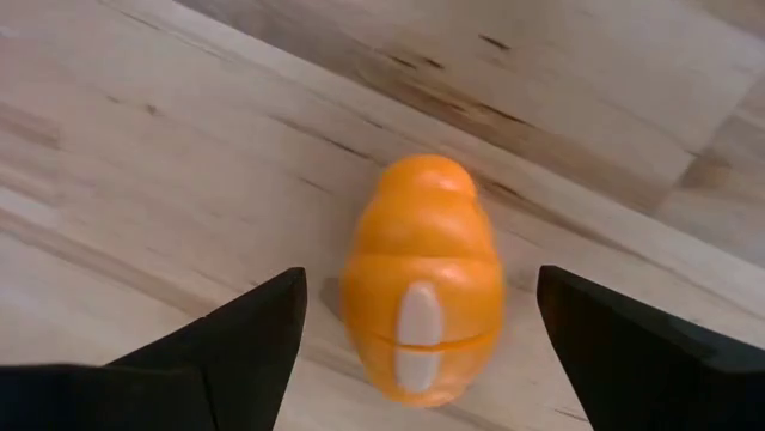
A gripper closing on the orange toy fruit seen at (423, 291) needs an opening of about 3.8 centimeters.
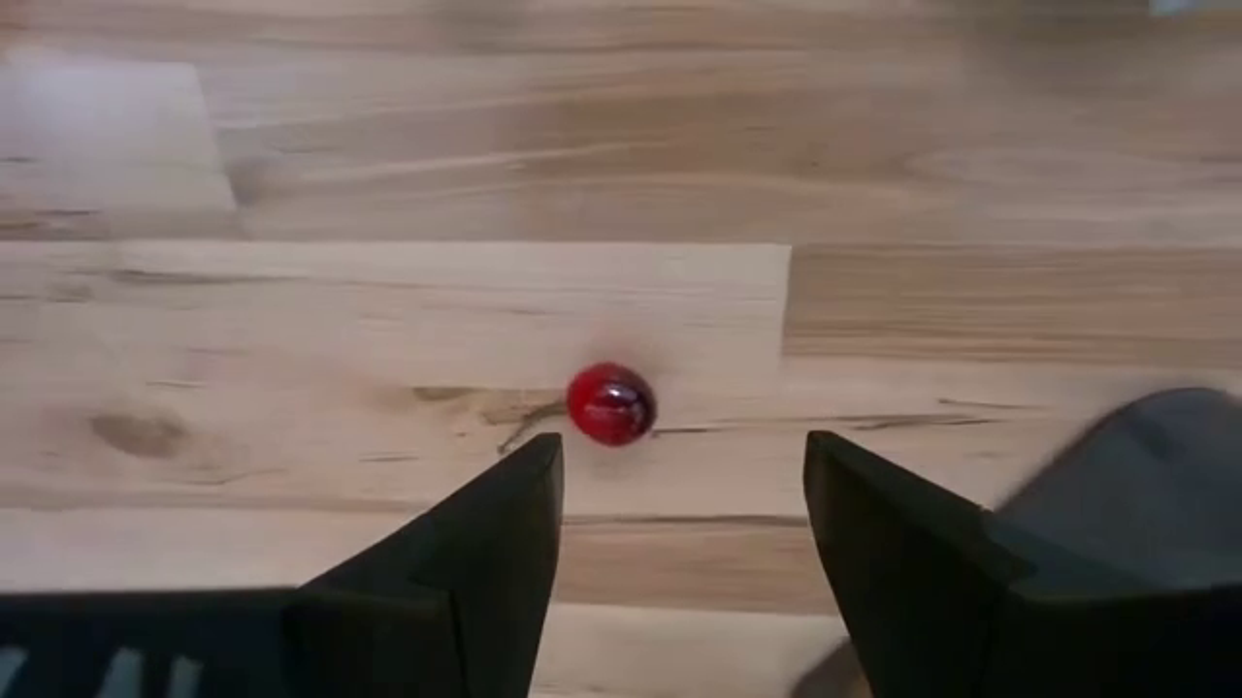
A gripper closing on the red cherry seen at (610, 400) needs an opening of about 2.3 centimeters.
